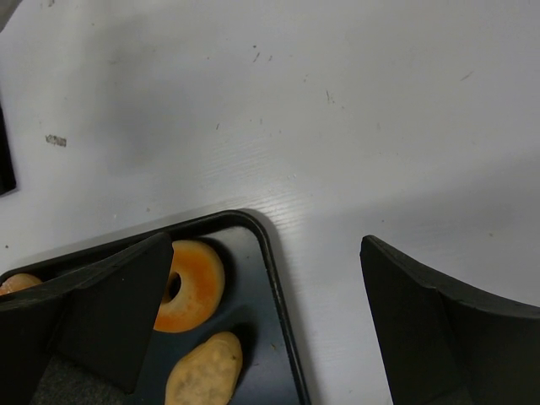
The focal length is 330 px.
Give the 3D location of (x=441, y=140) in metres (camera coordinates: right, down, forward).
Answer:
(0.147, -0.053, 0.295)

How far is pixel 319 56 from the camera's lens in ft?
1.05

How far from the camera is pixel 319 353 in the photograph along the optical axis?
316 millimetres

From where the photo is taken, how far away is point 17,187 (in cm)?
39.9

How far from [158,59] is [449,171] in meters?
0.32

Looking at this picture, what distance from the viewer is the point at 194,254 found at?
1.022ft

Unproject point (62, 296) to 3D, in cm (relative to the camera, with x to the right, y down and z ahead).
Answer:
(-5.1, 2.3, 7.8)

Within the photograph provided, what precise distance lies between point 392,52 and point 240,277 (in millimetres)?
260

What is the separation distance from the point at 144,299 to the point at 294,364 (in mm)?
225

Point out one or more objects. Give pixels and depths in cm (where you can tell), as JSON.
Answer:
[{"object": "ring doughnut", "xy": [190, 288]}, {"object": "long loaf", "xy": [202, 371], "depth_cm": 29.7}]

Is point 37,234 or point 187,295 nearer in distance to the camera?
point 187,295

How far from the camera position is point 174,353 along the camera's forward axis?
0.35m

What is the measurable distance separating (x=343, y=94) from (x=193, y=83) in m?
0.16

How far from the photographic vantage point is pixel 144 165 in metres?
0.36

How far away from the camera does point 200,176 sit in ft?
1.13

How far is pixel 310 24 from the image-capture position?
1.059 ft

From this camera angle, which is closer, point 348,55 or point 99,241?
point 348,55
